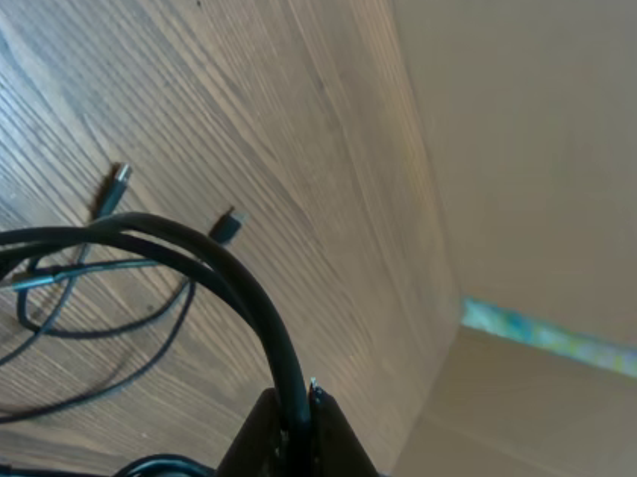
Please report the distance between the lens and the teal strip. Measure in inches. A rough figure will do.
36 inches
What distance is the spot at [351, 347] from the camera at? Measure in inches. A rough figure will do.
27 inches
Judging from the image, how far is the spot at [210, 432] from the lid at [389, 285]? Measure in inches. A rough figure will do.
no lid in view
